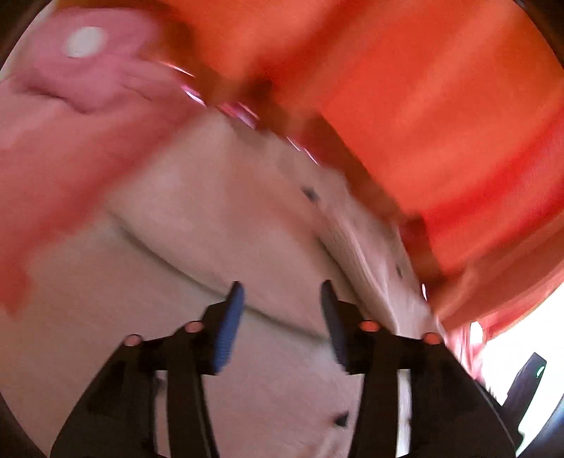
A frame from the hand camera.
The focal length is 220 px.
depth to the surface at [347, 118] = 21 centimetres
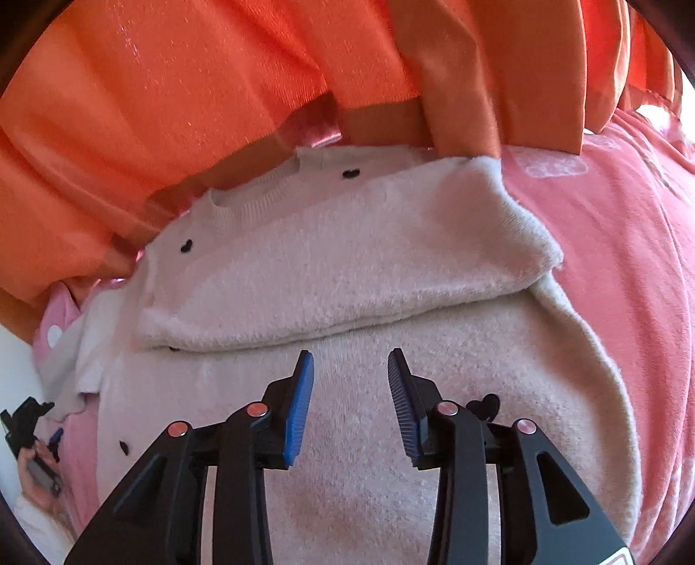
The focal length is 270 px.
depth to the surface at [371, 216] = 24 centimetres
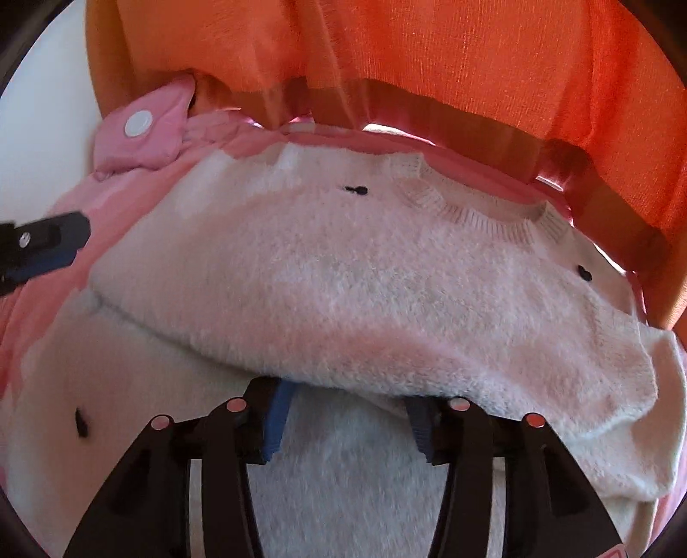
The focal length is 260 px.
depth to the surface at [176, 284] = 13 centimetres
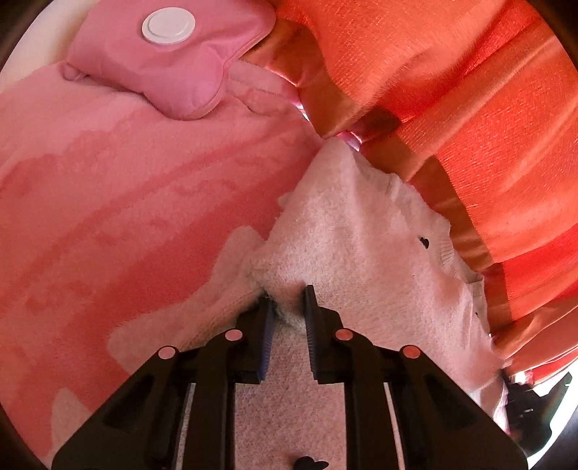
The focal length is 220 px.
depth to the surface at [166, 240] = 11 centimetres
